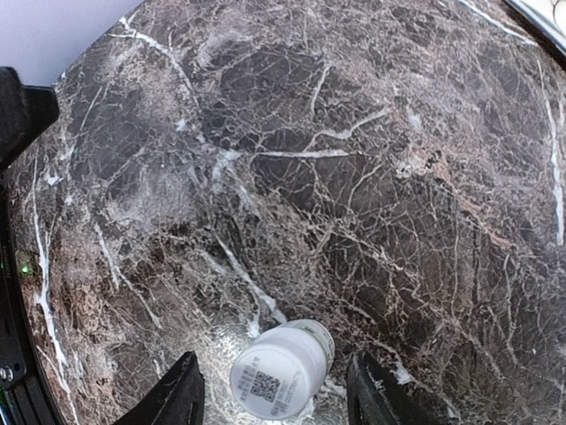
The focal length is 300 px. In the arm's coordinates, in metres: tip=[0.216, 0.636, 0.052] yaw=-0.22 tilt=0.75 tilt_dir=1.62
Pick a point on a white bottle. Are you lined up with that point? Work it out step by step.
White bottle: pixel (281, 369)
Spot straight below the gripper: (276, 367)
Error right in the picture ≈ 0.005 m
Error up in the picture ≈ 0.003 m
Picture right, in the arm's axes = (cos(yaw), sin(yaw)) = (cos(-0.22), sin(-0.22)) = (0.976, -0.218)
Picture up, in the arm's axes = (-sin(yaw), cos(yaw)) = (0.218, 0.976)
Move = error right * picture right + error up * picture up = 0.005 * (0.976, -0.218) + 0.003 * (0.218, 0.976) = (0.006, 0.002) m
Target = tip + move = (0.216, 0.636) + (0.006, 0.002) = (0.222, 0.638) m
Distance to move = sqrt(0.006^2 + 0.002^2) = 0.006 m
Lined up (within 0.02 m)? 0.006 < 0.02, so yes
